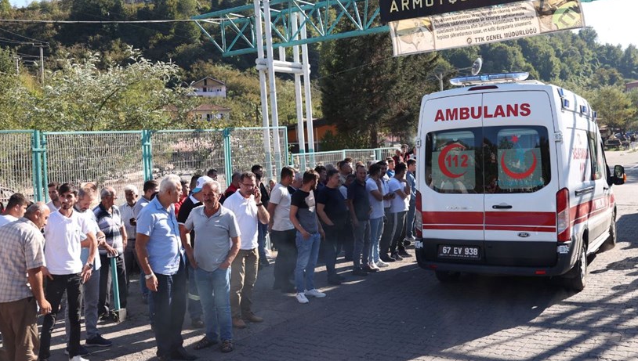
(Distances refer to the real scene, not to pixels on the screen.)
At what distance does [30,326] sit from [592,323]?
5.69 m

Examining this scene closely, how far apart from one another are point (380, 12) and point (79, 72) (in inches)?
620

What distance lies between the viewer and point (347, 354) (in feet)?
21.2

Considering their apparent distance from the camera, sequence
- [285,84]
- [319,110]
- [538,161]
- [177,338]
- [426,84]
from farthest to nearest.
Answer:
1. [285,84]
2. [319,110]
3. [426,84]
4. [538,161]
5. [177,338]

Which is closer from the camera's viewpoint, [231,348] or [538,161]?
[231,348]

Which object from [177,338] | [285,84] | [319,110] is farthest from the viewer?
[285,84]

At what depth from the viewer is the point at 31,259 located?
521 cm

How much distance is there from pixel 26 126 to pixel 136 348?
19.6 metres

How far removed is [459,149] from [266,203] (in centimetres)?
396

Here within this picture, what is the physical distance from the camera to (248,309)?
7736 millimetres

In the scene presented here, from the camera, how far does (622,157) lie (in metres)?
54.3

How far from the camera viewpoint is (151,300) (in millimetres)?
6328

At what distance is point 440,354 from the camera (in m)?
6.39

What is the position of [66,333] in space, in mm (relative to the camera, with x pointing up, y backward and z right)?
(-1695, -7279, -2810)

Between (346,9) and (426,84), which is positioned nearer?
(346,9)

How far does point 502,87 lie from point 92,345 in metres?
5.69

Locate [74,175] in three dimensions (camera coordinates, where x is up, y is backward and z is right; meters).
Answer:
(0.08, -9.58, -3.61)

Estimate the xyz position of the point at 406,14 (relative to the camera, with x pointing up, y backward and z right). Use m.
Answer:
(3.71, -14.44, 1.95)

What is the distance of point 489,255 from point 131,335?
4360 millimetres

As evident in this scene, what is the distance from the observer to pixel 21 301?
208 inches

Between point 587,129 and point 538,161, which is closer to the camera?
point 538,161

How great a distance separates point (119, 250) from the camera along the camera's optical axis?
7.51 metres

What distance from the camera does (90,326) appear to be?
6.92 meters
